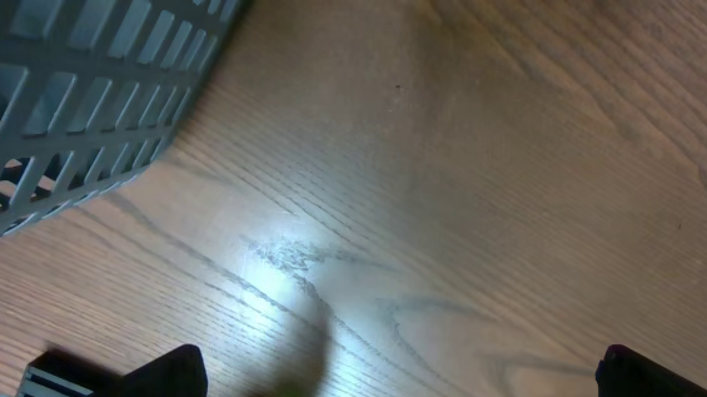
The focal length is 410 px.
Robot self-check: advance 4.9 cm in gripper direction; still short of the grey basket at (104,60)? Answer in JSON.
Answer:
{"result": true}
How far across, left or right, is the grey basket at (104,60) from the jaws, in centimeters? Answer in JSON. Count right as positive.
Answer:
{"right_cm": -11.6}
